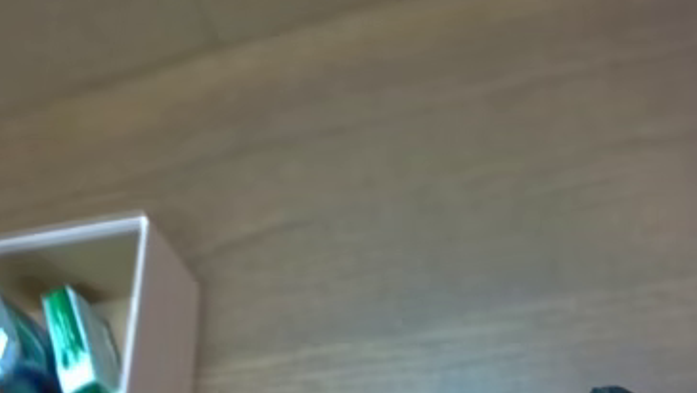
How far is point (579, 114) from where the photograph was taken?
53.7 centimetres

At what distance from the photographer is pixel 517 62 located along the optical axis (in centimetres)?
58.4

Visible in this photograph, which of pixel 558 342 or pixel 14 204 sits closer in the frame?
pixel 558 342

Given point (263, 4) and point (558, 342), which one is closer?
point (558, 342)

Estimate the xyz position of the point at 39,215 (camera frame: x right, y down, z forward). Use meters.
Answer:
(-0.305, 0.019, 0.580)

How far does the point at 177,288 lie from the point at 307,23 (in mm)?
351

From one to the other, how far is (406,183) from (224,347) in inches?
7.83

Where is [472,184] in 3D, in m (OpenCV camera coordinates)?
(0.097, -0.009, 0.513)

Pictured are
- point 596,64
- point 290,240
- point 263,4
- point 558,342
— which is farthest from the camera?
point 263,4

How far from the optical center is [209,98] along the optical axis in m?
0.635

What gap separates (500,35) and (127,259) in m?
0.400

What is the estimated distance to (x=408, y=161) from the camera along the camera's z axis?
1.766 ft

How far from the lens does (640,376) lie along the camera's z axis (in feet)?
1.331

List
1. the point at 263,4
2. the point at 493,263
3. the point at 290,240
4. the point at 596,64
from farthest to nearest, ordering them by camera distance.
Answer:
the point at 263,4 > the point at 596,64 > the point at 290,240 > the point at 493,263

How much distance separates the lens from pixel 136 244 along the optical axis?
0.442 m

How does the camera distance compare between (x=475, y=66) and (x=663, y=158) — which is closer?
(x=663, y=158)

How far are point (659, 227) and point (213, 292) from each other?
1.092 feet

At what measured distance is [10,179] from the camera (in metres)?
0.620

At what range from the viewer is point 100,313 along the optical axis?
499mm

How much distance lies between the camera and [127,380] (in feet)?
1.130

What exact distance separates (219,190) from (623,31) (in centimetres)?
38.8

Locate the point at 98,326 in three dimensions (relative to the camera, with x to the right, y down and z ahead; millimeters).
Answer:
(-191, 100, 455)

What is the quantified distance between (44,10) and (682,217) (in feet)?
1.957
